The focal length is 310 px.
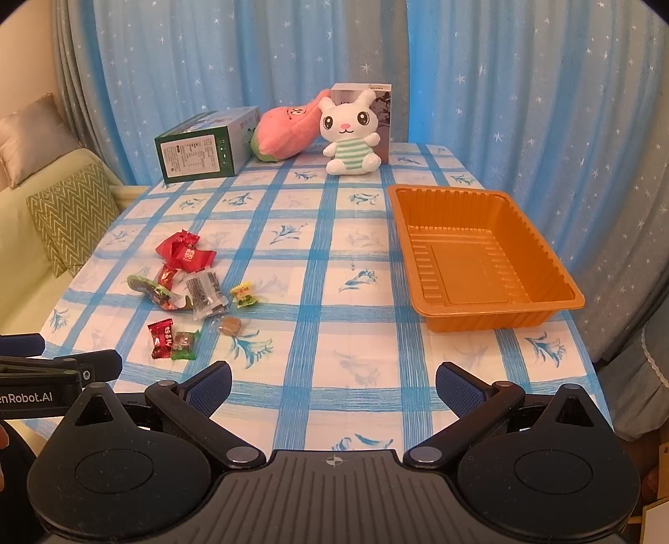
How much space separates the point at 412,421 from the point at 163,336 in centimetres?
28.7

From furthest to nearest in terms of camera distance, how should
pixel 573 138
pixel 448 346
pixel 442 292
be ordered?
pixel 573 138 → pixel 442 292 → pixel 448 346

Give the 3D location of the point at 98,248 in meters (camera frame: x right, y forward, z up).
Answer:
(-0.457, 0.482, 0.080)

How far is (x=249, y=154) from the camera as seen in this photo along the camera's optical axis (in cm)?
74.0

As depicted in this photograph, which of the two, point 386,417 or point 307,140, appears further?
point 307,140

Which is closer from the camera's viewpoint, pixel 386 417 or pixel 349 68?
pixel 386 417

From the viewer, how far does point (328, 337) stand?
1.123 ft

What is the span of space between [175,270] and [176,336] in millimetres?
119

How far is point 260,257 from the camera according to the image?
0.448m

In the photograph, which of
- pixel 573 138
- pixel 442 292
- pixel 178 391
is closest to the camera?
pixel 178 391

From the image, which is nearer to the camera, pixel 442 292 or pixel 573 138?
pixel 442 292

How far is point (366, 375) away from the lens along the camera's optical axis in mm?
305

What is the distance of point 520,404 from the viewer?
75mm

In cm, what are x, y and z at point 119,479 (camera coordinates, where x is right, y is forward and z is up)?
(-4.0, 4.1, -3.6)

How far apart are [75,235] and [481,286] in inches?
53.69

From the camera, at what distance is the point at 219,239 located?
486mm

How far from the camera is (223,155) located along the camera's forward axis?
628 mm

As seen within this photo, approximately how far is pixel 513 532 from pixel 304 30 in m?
1.039

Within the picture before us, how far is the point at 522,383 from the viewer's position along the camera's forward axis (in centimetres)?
28.0

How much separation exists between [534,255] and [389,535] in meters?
0.433

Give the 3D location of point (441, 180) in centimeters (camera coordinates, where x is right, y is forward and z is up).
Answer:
(23.2, 61.9, 23.4)

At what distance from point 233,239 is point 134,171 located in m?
1.196

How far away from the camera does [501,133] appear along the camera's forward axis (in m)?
0.710
